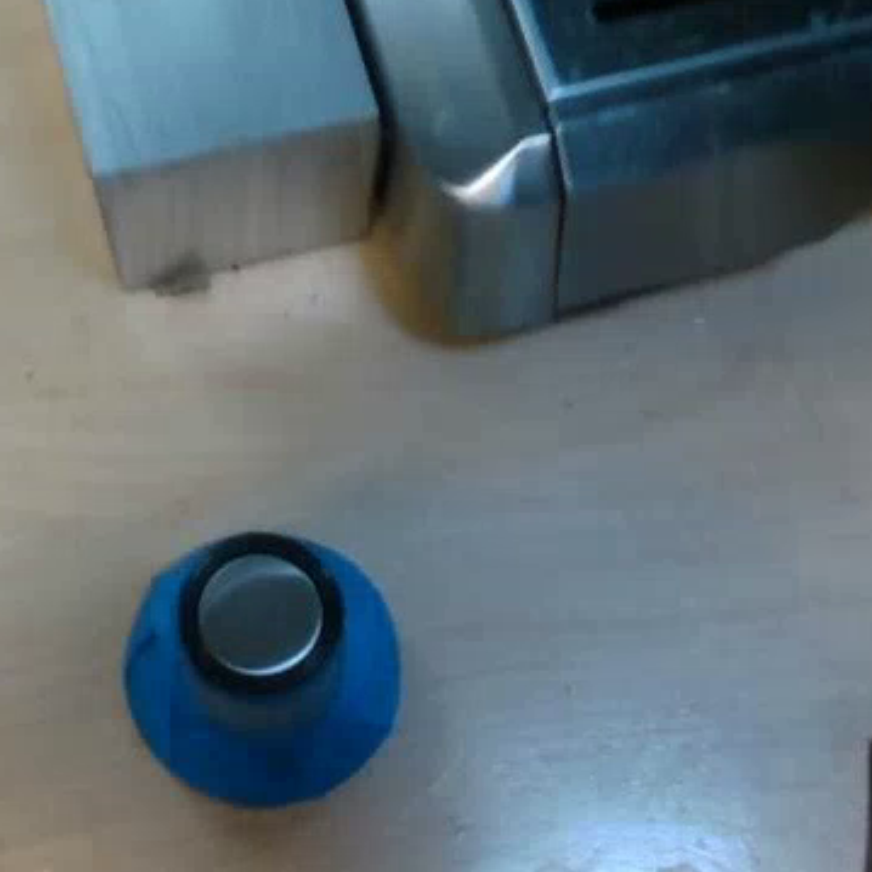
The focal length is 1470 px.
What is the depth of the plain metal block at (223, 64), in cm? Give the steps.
True span ~ 5.0 cm
Endpoints: (72, 104), (354, 31)
Span in the image = sqrt((354 - 72)**2 + (104 - 31)**2) = 291 px
Distance = focal length * true span / span in the image = 1470 * 5.0 / 291 = 25.3 cm
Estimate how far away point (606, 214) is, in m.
0.259
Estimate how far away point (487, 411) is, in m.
0.295
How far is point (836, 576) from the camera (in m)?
0.291
